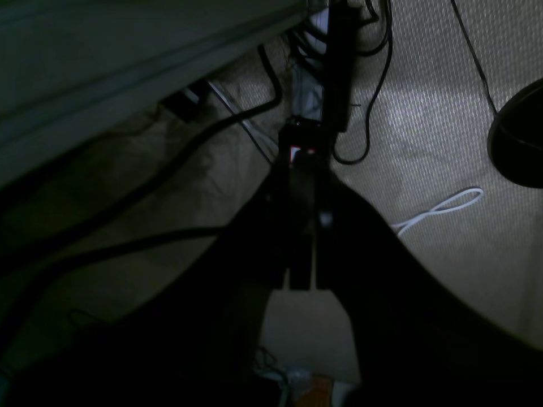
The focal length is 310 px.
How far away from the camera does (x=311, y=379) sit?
1.280 m

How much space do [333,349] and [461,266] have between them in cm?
58.2

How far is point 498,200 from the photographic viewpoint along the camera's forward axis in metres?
0.584

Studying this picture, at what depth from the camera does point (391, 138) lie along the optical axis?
0.581 m

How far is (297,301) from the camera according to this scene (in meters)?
0.975

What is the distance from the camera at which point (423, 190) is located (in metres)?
0.625

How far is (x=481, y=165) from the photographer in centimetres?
55.5

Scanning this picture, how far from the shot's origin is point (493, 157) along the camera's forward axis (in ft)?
1.737

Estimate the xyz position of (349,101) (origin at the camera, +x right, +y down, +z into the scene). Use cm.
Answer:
(14.5, -18.9, 56.2)

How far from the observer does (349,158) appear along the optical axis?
0.635m

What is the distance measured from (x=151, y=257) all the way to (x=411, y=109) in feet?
2.984

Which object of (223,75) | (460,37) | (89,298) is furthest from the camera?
(89,298)

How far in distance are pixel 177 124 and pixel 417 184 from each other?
1.763 ft

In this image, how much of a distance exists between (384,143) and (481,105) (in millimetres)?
175

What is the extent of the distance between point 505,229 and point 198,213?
75.3 cm

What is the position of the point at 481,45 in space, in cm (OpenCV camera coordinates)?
(32.3, -24.5, 44.2)

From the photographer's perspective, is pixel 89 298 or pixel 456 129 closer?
pixel 456 129

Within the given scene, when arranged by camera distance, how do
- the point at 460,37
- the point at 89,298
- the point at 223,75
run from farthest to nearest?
the point at 89,298
the point at 223,75
the point at 460,37

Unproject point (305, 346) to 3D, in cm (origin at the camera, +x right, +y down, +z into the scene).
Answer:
(12.9, 52.4, 112.8)

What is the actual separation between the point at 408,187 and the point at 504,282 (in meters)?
0.373

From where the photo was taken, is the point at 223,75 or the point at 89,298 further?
the point at 89,298

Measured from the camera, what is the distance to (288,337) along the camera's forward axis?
112.8 centimetres

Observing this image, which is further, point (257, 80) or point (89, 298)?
point (89, 298)
